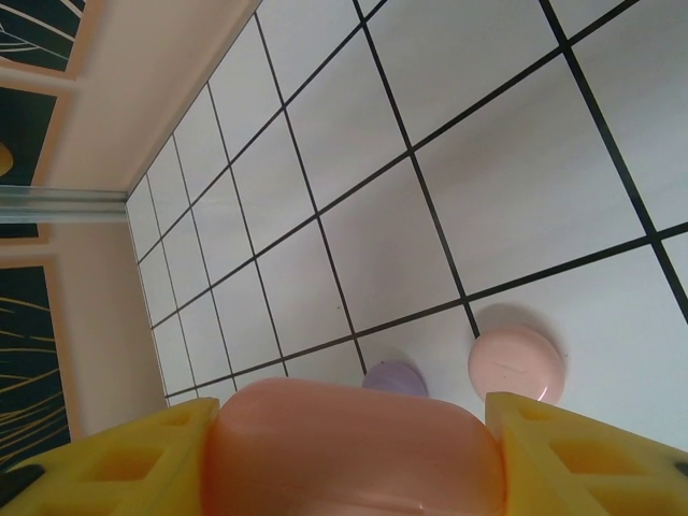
- point column 66, row 389 vs the pale pink round case at column 516, row 363 nearer: the pale pink round case at column 516, row 363
- less depth (point column 30, row 167 vs the lilac round case at column 395, row 380): the lilac round case at column 395, row 380
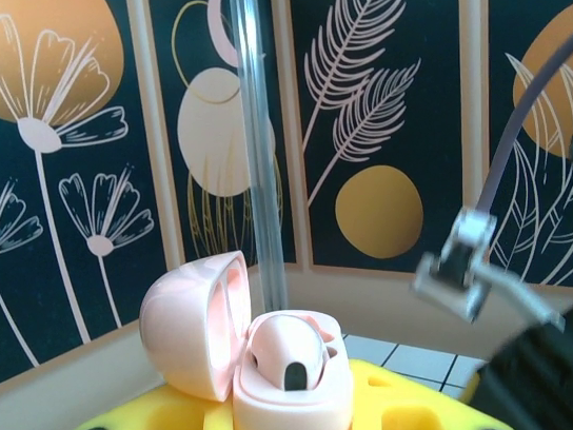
- point column 190, row 255 vs the pink case at column 291, row 393 nearer: the pink case at column 291, row 393
- less depth (point column 182, row 350 vs point column 212, row 161): point column 182, row 350
